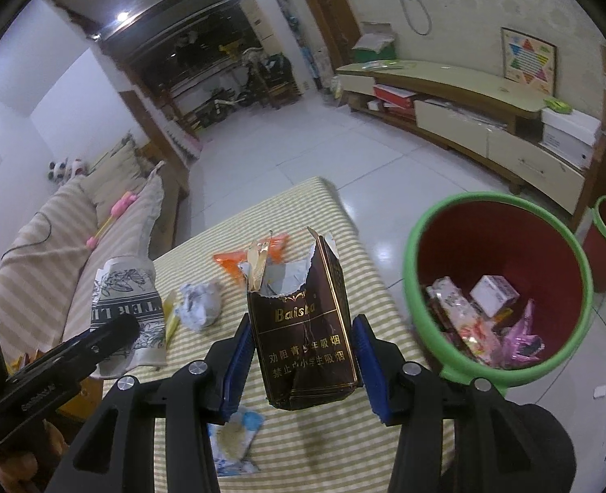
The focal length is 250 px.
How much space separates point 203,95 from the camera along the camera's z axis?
12.019ft

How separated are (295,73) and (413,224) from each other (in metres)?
2.69

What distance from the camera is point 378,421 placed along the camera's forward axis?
0.605 feet

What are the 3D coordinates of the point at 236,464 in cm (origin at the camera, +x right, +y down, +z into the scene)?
(-6.7, 21.2, 16.8)

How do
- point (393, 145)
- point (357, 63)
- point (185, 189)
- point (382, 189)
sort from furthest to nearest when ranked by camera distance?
point (185, 189) > point (357, 63) > point (393, 145) > point (382, 189)

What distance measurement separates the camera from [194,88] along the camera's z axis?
3.52m

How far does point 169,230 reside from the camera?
1267 mm

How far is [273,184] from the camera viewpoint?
1491 mm

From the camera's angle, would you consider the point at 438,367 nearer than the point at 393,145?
Yes

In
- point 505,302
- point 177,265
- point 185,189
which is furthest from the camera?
point 185,189

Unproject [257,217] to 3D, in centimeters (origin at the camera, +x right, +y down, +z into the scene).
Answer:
(-8.7, -5.6, 46.7)

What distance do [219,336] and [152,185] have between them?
1392 millimetres

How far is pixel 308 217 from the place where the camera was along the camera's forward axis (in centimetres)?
41.6

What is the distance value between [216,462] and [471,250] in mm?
427

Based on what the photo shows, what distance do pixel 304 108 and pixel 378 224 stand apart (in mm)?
2040

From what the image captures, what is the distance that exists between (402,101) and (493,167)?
2.063 ft

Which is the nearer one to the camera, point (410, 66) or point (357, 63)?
point (410, 66)

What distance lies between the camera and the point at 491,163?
2.791ft

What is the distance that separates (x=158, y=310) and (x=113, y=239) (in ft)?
3.92

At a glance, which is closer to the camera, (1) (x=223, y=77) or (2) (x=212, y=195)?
(2) (x=212, y=195)

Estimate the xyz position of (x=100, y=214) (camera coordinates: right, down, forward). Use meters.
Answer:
(-1.342, -0.231, 1.248)

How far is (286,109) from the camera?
8.704 ft

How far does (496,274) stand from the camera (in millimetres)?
321
